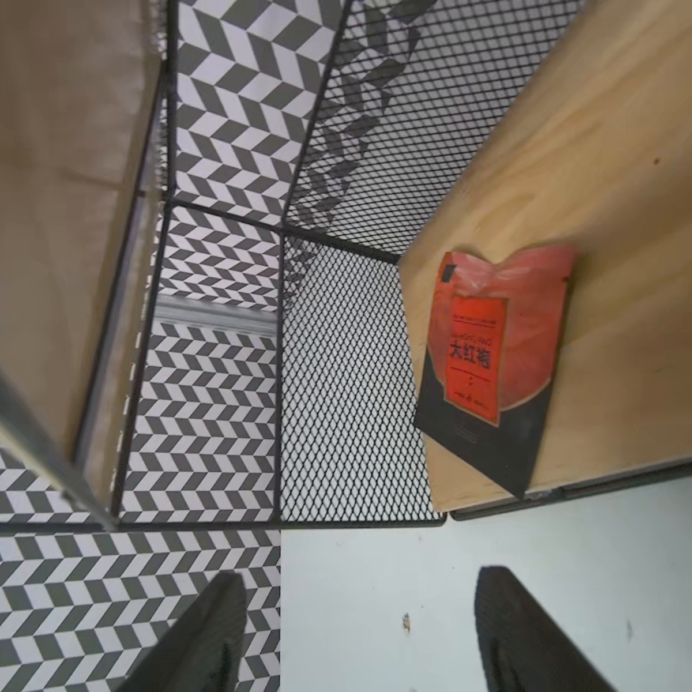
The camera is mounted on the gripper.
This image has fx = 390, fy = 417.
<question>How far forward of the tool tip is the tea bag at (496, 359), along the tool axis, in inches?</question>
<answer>Estimated 4 inches.</answer>
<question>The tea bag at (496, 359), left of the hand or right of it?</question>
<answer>My answer: right.</answer>
